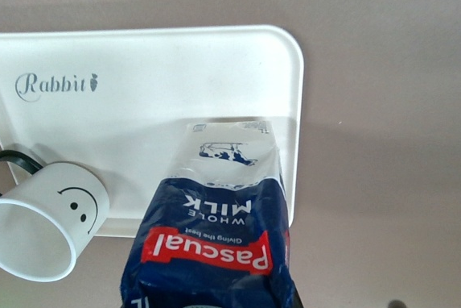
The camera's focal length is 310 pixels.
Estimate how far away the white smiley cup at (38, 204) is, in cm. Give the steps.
Actual size ≈ 11.3 cm
Endpoints: (23, 277), (47, 165)
Size in pixels = √((47 - 23)² + (277 - 165)²) = 115 px
Depth = focal length × actual size / size in pixels = 310 × 11.3 / 115 = 30.5 cm
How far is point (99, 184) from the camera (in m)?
0.340
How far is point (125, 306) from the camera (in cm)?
12.5
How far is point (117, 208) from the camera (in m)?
0.364
